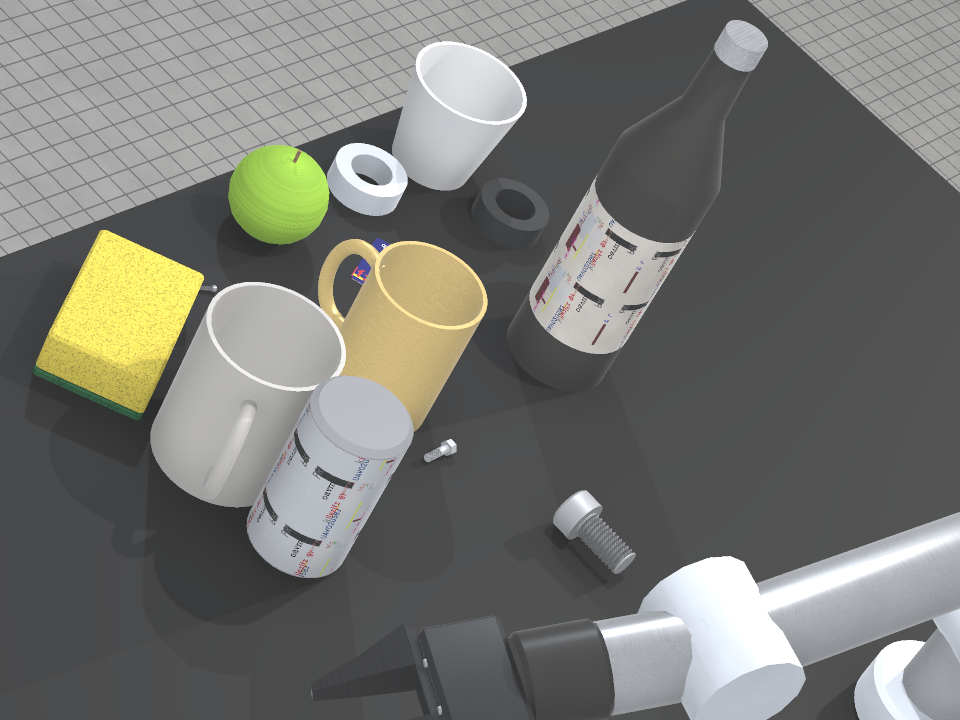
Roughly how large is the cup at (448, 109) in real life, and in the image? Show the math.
True span: about 10.5 cm
Opposite edges: (402, 165), (493, 56)
Span in the image = sqrt((493 - 402)^2 + (165 - 56)^2) = 142 px
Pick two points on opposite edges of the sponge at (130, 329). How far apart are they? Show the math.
True span: about 7.3 cm
Opposite edges: (65, 300), (172, 348)
Span in the image = sqrt((172 - 65)^2 + (348 - 300)^2) = 117 px
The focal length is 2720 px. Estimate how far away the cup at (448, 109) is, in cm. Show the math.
Distance from the camera = focal length * true span / span in the image = 2720 * 10.5 / 142 = 201.1 cm
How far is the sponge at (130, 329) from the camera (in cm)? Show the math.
Distance from the camera = focal length * true span / span in the image = 2720 * 7.3 / 117 = 169.7 cm
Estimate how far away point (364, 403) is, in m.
1.625
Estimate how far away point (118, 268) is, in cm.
174.6
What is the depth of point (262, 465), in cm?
167.3
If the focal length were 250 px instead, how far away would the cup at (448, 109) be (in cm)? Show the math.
Distance from the camera = focal length * true span / span in the image = 250 * 10.5 / 142 = 18.5 cm
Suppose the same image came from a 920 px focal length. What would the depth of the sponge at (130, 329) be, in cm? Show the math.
Distance from the camera = focal length * true span / span in the image = 920 * 7.3 / 117 = 57.4 cm
